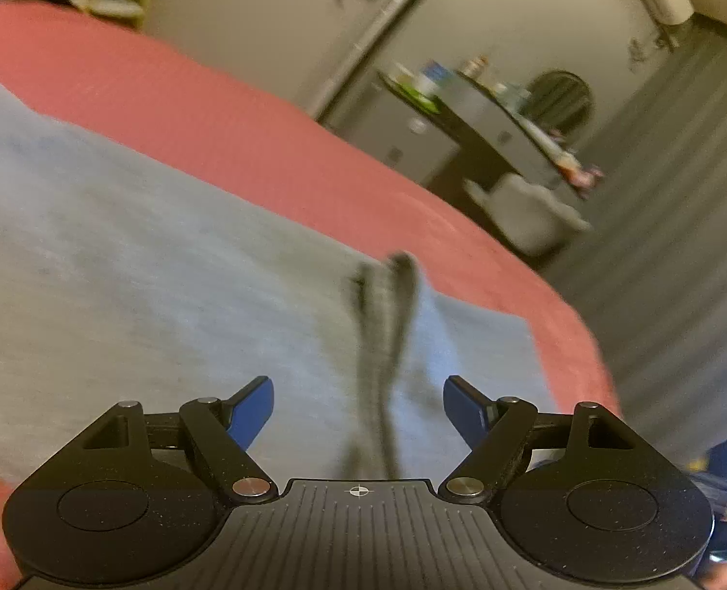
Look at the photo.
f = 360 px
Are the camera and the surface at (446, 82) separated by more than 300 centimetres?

no

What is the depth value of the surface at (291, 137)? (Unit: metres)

0.421 metres.

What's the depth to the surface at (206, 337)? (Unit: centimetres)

Maybe 18.4 centimetres.

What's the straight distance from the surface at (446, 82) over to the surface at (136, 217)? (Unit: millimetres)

The distance is about 1634 millimetres.

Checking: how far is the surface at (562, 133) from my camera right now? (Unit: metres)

Close to 1.673 metres.

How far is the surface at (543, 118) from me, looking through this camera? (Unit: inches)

63.5 inches or so.

